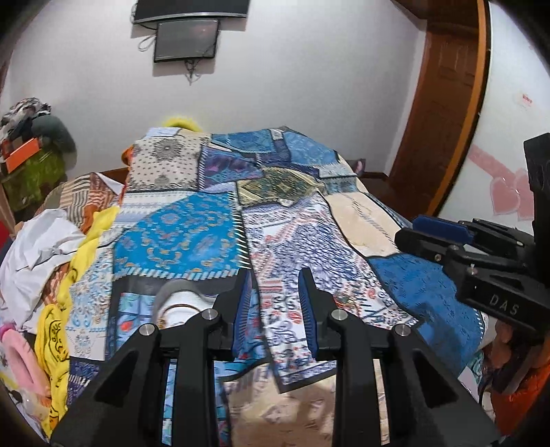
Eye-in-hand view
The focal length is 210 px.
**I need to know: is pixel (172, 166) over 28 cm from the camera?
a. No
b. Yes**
b.

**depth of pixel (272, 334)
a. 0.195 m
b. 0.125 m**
a.

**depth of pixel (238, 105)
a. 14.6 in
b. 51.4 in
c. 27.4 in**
b.

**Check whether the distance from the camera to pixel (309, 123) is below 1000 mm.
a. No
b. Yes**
a.

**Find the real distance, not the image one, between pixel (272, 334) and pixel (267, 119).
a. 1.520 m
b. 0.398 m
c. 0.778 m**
a.

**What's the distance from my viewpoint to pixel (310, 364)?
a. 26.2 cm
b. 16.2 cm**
b.

